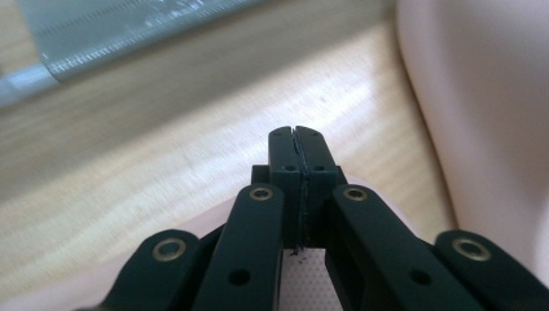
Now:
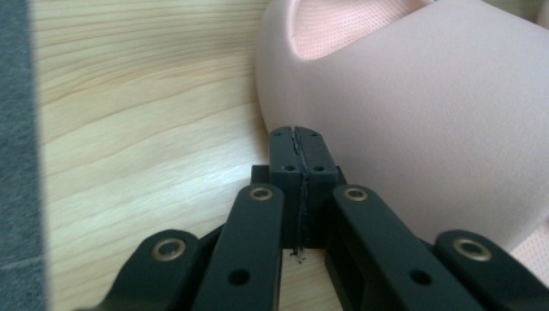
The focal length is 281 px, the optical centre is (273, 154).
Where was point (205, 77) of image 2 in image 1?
out of view
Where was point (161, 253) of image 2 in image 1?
on the gripper
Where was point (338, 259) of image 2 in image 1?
on the gripper
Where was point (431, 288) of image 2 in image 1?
on the gripper
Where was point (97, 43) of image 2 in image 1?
out of view
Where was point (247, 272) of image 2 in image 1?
on the gripper
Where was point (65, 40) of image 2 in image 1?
out of view
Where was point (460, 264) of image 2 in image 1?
on the gripper
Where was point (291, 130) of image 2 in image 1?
moved
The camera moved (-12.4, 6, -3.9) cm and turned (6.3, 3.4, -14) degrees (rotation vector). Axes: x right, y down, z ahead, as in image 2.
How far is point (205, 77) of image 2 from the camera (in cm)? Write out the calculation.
Same point in image 1: out of view, so can't triangulate
Depth ≈ 13.5 cm
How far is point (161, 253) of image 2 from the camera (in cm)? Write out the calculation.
Same point in image 1: it moves with the camera, so can't triangulate
Depth ≈ 6.0 cm
